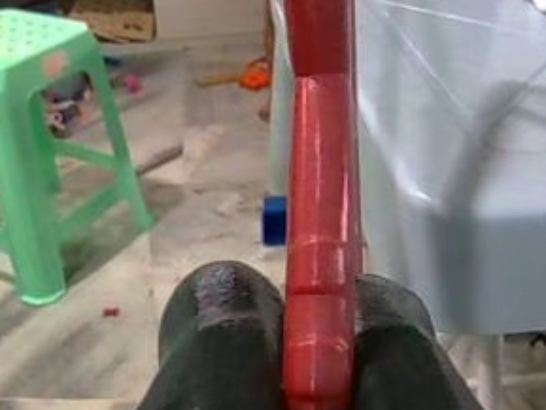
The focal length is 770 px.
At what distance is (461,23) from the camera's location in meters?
0.363

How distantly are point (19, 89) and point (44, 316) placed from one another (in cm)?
39.6

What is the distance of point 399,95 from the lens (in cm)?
28.8

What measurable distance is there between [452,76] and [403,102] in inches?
1.32

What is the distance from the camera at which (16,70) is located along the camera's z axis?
3.938 ft

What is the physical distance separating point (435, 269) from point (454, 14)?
7.33 inches

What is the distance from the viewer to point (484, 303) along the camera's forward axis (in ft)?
0.736

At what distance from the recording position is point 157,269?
1.427 metres

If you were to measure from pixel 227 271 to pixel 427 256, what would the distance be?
148 millimetres

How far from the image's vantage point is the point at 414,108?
0.911ft

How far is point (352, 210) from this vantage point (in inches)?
3.01

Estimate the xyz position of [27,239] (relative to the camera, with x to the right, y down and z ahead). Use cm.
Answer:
(-42.5, 6.0, 128.9)

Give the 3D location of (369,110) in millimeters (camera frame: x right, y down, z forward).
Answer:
(35, -34, 283)

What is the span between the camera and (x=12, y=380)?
1185 mm

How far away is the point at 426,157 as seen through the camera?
0.804ft

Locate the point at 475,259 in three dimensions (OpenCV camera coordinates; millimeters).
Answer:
(58, 16, 220)
